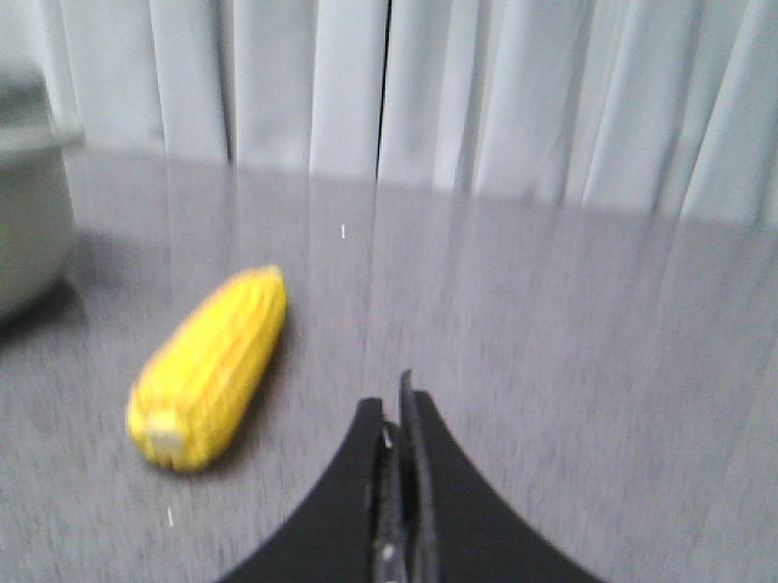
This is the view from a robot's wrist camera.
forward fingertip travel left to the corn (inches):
5.7
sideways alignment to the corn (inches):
3.7 left
